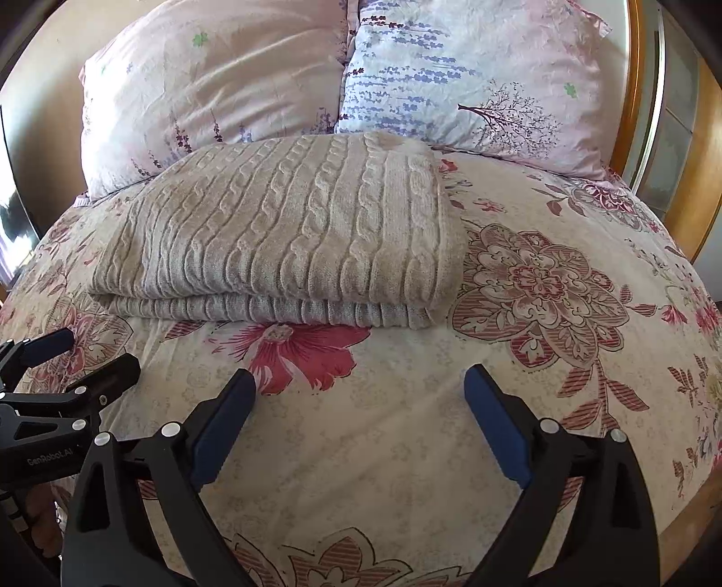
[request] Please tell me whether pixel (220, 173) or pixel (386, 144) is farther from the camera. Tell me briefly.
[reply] It's pixel (386, 144).
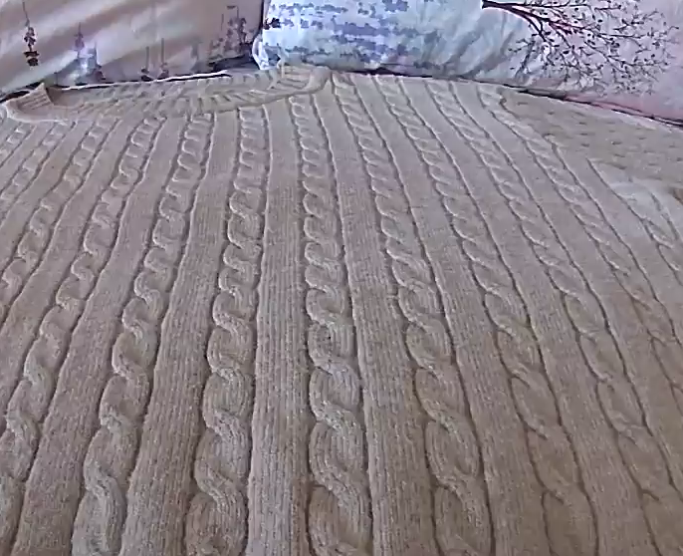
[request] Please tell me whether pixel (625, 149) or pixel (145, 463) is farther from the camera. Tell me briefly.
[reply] It's pixel (625, 149).
